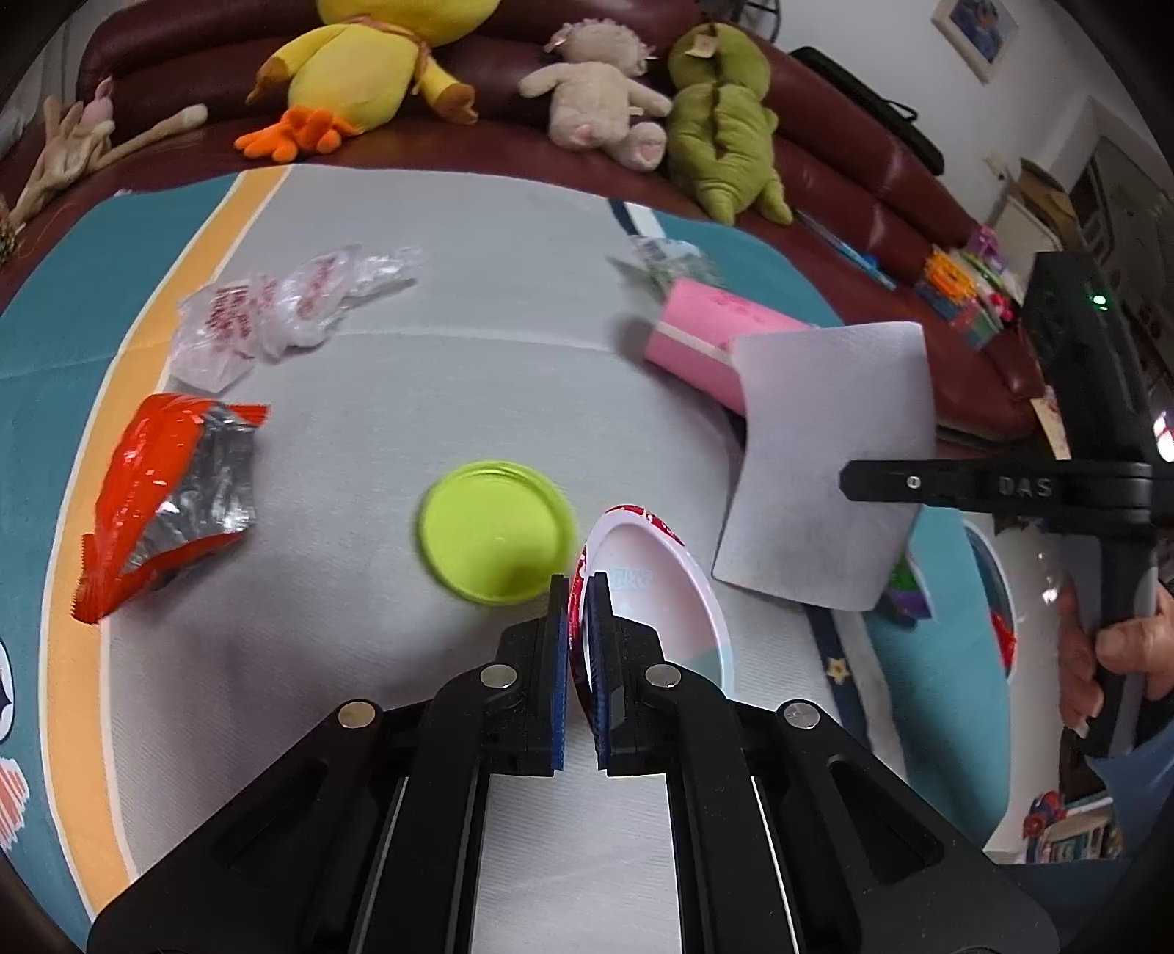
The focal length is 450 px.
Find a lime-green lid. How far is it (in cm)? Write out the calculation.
Pixel: (496, 530)
Edge pixels: (419, 550), (573, 515)
Span in the image = √((573 − 419)² + (550 − 515)²) = 158 px
Physical span ≈ 6.1 cm
Distance from the camera = focal length × physical span / span in the image = 450 × 6.1 / 158 = 17.4 cm
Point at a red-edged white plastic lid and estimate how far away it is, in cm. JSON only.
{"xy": [654, 588], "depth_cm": 13.8}
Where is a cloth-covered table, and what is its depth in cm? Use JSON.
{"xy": [478, 382], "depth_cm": 20.8}
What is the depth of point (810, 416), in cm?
18.7
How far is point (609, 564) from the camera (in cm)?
13.5
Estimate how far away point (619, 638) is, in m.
0.09
